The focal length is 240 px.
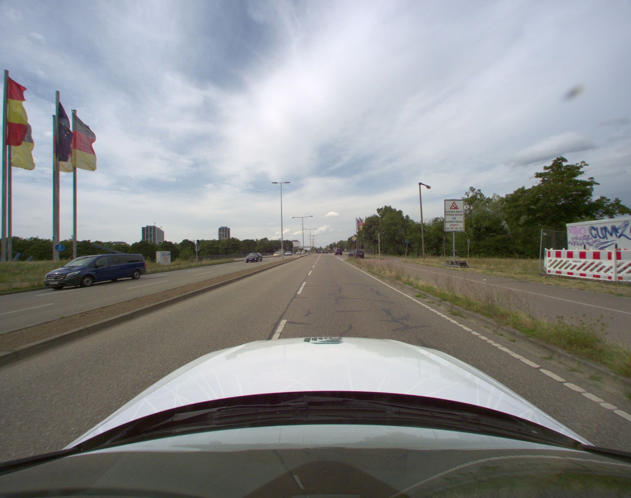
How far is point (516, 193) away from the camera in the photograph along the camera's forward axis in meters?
25.9

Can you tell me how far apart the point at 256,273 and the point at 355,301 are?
10145mm

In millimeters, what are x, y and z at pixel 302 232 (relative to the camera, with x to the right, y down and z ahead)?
(-4614, -4080, 63564)

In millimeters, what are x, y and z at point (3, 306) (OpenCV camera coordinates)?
(-11380, 2088, 8487)

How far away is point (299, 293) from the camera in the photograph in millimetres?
8402

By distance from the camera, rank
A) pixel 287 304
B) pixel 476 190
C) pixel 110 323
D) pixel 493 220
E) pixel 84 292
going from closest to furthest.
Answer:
pixel 110 323, pixel 287 304, pixel 84 292, pixel 493 220, pixel 476 190

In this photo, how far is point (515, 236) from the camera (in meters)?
32.1

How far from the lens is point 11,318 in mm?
6271

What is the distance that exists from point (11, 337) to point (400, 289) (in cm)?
984

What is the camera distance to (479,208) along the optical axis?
35556 mm

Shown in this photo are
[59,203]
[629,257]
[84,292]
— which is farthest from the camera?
[59,203]

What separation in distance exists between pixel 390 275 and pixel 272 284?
5484 mm

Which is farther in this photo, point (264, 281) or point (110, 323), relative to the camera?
point (264, 281)

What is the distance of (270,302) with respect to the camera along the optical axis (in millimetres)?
7035

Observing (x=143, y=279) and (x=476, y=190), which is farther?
(x=476, y=190)

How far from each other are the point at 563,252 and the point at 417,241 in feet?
112

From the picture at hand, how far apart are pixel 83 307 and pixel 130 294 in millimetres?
2274

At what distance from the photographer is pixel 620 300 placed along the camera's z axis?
553cm

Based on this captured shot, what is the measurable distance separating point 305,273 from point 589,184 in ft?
94.3

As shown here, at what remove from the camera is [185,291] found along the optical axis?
8.43 meters

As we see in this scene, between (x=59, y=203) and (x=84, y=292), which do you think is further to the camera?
(x=59, y=203)

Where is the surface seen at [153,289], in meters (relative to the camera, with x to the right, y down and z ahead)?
(-7.49, 1.85, 10.63)

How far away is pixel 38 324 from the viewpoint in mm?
5506
